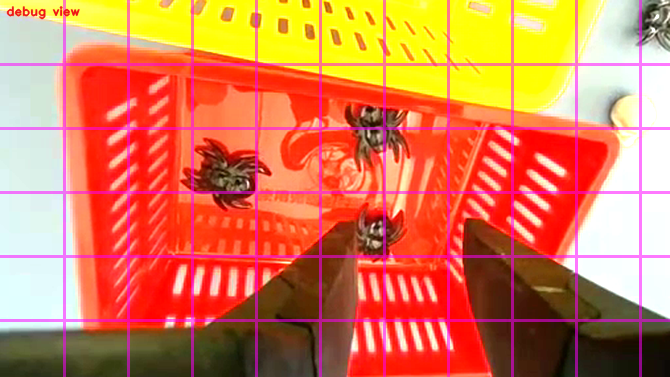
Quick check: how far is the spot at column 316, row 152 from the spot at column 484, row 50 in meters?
0.076
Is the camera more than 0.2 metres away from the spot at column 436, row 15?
Nope
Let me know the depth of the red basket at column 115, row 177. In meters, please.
0.125
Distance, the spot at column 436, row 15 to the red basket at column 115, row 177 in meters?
0.119
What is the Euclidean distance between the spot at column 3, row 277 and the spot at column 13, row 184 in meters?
0.046
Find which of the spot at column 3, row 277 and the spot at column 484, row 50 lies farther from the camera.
spot at column 3, row 277
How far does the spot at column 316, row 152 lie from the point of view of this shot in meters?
0.177
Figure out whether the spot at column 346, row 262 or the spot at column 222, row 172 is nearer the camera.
spot at column 346, row 262
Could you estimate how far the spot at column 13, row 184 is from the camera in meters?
0.172
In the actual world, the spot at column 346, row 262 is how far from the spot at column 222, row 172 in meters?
0.100
